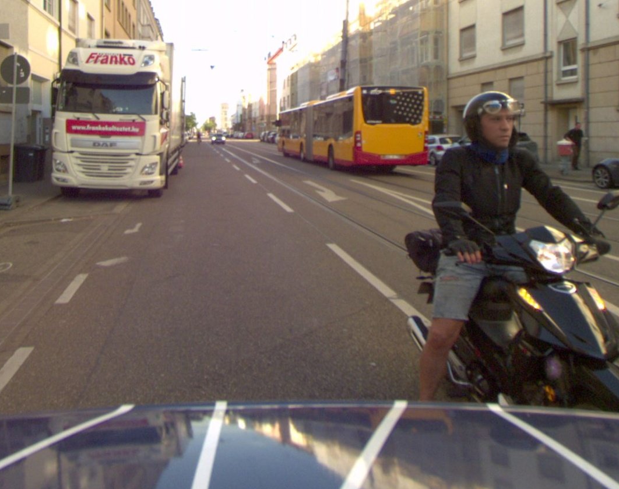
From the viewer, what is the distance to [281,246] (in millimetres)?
7808

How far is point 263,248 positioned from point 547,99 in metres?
20.0

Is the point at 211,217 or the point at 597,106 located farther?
the point at 597,106

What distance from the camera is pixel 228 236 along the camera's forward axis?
8.37m

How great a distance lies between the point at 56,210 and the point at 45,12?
10368 millimetres

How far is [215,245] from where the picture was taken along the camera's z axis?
787 centimetres

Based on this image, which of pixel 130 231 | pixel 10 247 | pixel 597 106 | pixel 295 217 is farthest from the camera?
pixel 597 106

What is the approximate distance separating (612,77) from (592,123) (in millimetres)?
1878

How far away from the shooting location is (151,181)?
11.1 meters

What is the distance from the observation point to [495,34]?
87.8 feet

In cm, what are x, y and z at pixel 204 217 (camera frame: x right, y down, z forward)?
(-209, -51, 1016)

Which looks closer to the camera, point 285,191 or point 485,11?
point 285,191

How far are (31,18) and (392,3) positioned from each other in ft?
84.7

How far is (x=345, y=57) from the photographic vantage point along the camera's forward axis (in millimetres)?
43830

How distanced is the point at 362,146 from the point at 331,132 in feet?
21.1

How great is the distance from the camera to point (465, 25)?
29301 mm

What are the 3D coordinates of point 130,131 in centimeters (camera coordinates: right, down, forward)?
(-389, -236, 1073)

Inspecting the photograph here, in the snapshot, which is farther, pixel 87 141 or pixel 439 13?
pixel 439 13

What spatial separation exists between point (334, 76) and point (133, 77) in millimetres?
40799

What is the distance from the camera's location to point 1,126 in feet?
41.3

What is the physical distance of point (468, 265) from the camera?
94.1 inches

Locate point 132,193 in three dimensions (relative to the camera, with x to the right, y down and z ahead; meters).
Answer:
(-3.89, -1.06, 11.04)

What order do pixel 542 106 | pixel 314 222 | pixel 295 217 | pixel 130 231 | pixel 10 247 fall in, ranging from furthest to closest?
pixel 542 106 > pixel 295 217 > pixel 314 222 > pixel 130 231 > pixel 10 247
